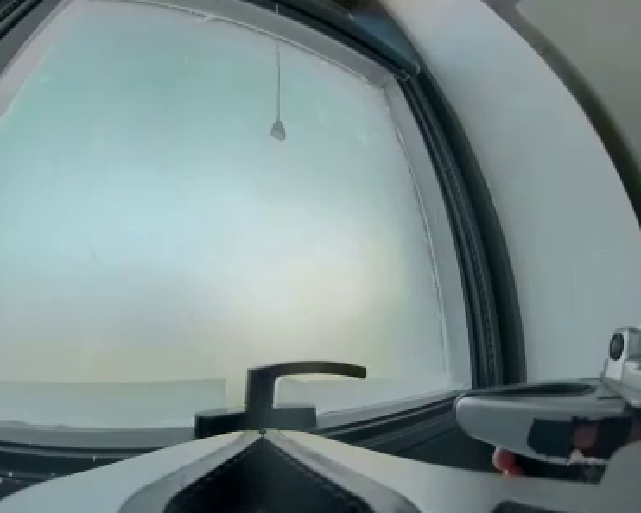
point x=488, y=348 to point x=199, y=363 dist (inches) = 18
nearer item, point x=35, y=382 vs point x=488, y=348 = point x=35, y=382
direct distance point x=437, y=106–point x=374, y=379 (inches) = 25
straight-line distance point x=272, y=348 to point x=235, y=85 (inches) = 16
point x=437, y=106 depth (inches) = 24
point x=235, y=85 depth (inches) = 16
